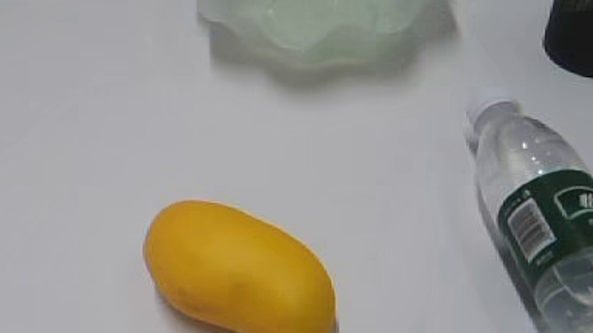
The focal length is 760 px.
Could you tell me how long the mango seen at (240, 273) is in the real world? Report lengths in inches. Roughly is fine. Leave out the unit. 4
The mango seen at (240, 273) less wide than 1 in? Write 1 for yes and 0 for no. 0
